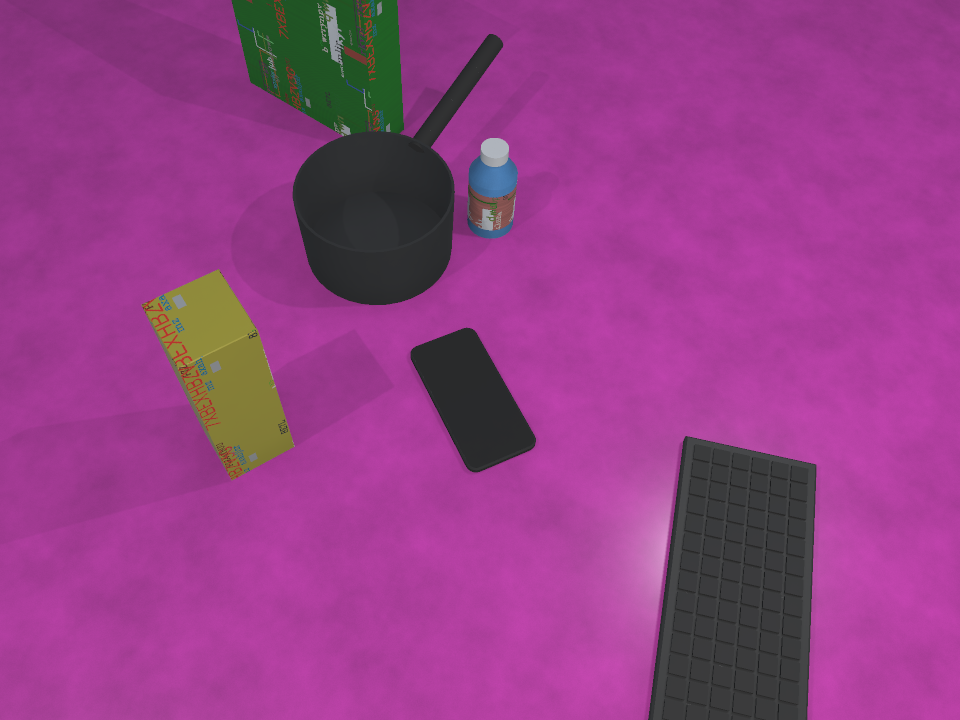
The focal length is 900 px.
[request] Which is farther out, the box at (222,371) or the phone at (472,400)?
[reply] The phone.
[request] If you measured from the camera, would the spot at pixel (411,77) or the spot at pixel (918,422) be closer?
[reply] The spot at pixel (918,422).
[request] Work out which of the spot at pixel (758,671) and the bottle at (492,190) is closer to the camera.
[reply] The spot at pixel (758,671).
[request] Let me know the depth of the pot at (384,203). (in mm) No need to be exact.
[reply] 1059 millimetres.
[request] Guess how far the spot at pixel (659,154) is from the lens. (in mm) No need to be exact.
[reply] 1121 millimetres.
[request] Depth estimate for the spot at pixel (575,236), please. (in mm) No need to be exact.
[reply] 1048 millimetres.
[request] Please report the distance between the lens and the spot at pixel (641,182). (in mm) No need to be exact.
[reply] 1096 millimetres.
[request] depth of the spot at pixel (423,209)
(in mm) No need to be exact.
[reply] 1056 millimetres.
